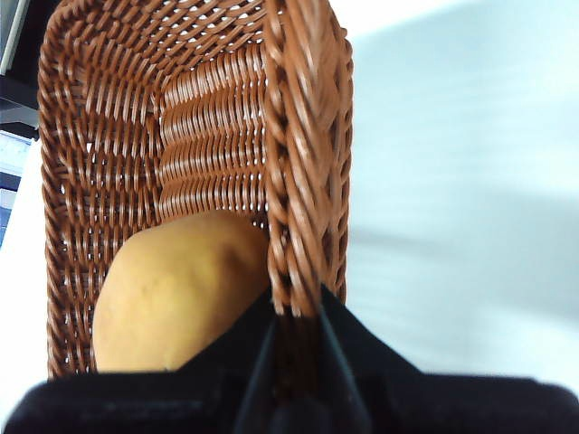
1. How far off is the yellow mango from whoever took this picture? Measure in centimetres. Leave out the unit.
14.0
